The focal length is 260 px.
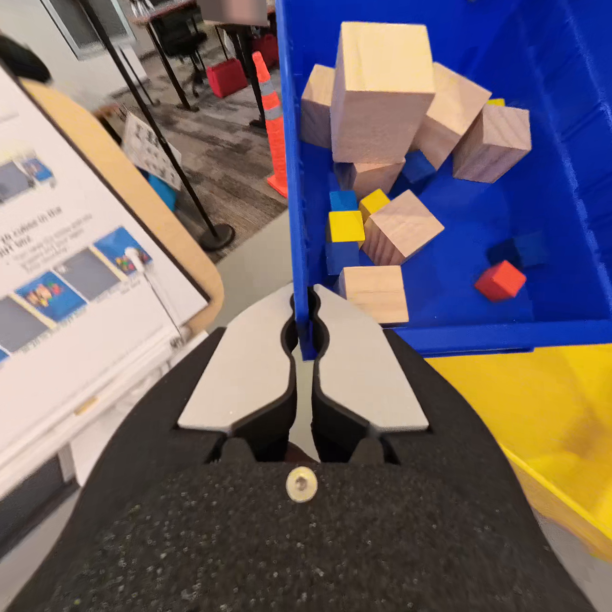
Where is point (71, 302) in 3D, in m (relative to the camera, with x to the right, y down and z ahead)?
(-0.200, -0.003, 0.219)

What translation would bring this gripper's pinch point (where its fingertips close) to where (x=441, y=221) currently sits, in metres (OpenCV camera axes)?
(0.118, -0.063, 0.077)

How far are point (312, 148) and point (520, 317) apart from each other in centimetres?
22.4

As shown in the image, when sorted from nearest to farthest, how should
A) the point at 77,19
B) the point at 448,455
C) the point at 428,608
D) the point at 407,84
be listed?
the point at 428,608 → the point at 448,455 → the point at 407,84 → the point at 77,19

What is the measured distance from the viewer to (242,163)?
2.22 meters

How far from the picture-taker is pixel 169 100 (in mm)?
3877

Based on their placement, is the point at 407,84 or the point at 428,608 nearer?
the point at 428,608

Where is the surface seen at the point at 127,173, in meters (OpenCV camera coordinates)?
(-0.158, -0.117, 0.226)

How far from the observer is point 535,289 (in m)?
0.20

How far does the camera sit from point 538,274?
0.661 ft

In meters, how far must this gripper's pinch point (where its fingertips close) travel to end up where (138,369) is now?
0.19

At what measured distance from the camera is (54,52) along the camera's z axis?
152.28 inches

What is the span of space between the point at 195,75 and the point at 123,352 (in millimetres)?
4931

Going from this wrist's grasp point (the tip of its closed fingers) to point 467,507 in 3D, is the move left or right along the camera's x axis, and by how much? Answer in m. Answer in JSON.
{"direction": "right", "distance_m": 0.030}

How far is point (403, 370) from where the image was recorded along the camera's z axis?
78mm

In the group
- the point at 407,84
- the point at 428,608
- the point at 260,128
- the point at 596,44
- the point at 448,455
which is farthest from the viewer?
the point at 260,128

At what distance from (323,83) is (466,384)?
0.33 m

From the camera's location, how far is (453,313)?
203 mm

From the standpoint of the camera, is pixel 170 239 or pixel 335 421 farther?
pixel 170 239

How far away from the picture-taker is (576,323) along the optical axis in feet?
0.52

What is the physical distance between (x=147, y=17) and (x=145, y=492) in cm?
433.0

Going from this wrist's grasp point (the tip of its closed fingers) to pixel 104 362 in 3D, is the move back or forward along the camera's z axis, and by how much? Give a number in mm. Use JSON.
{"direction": "forward", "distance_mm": 90}

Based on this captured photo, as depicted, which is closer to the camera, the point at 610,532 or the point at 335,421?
the point at 335,421

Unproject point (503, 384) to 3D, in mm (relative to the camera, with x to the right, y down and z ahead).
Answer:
(219, 87, 284)

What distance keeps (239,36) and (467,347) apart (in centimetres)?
287.3

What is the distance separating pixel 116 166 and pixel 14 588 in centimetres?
45.0

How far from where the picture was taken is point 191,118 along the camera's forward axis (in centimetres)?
320.6
